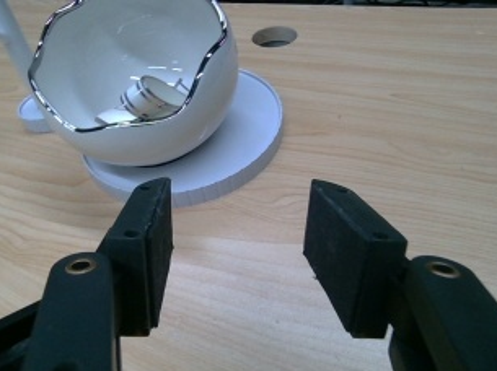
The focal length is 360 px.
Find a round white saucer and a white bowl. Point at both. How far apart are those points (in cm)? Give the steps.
Round white saucer: pixel (233, 155), depth ~ 25.3 cm
White bowl: pixel (162, 49), depth ~ 27.5 cm
Difference across the image ~ 10.1 cm
Depth difference = 27.5 - 25.3 = 2.2 cm
Total distance = sqrt(difference across the image**2 + depth difference**2) = sqrt(10.1**2 + 2.2**2) = 10.3 cm
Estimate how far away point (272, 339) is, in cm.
18.1
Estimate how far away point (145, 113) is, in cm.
19.5
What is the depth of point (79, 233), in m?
0.246
